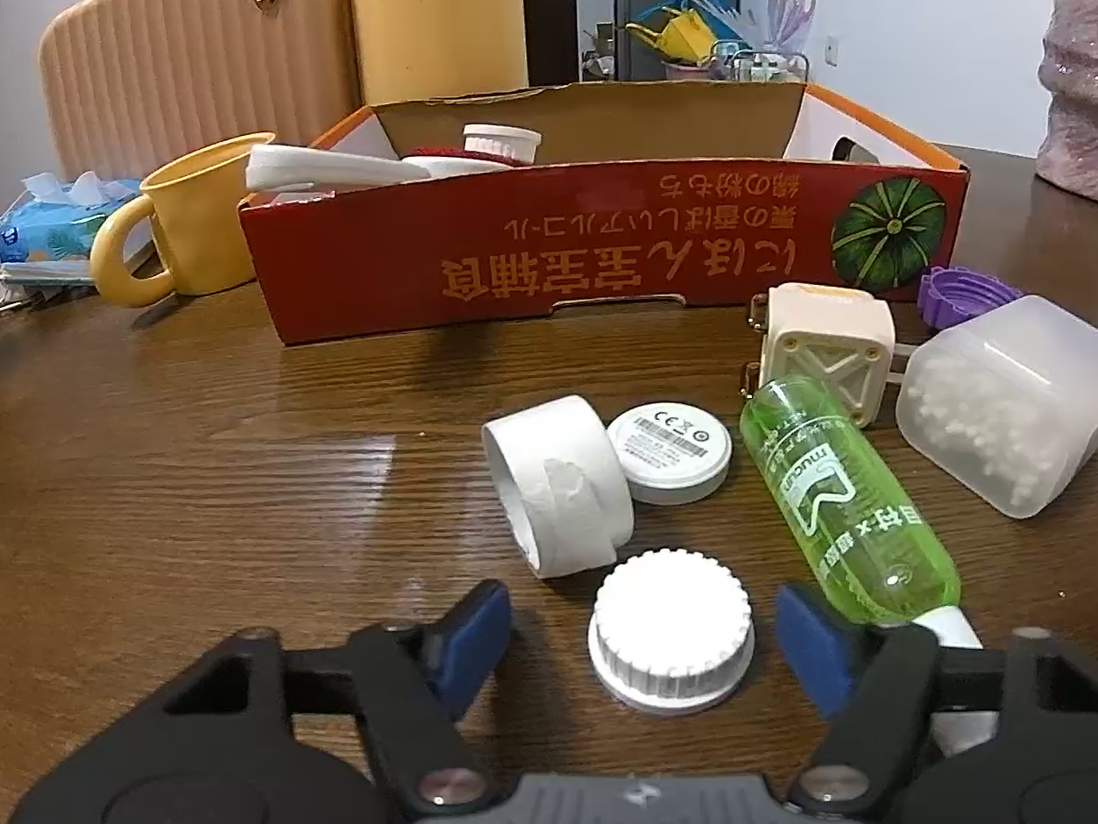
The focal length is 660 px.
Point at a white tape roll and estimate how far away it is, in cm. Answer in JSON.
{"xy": [557, 481], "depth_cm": 14.9}
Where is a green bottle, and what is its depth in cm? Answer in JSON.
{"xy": [840, 498], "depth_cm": 15.9}
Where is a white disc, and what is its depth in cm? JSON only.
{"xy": [669, 451], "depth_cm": 20.3}
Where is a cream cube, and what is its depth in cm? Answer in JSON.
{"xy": [827, 346], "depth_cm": 20.6}
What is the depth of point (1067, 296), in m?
0.325
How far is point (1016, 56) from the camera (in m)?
0.849
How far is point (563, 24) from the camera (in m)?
3.823
